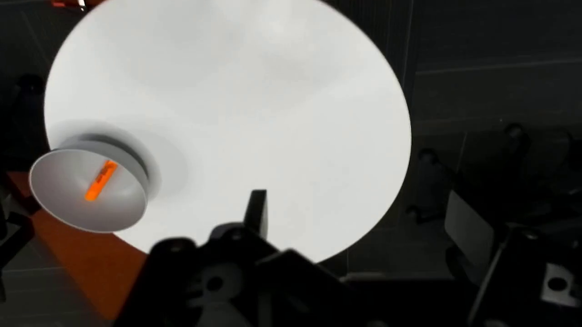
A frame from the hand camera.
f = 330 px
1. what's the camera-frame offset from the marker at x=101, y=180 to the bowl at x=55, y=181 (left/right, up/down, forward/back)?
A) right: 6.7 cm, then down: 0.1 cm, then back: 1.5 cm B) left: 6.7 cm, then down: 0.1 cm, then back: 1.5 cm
B)
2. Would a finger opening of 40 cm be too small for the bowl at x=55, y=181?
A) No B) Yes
A)
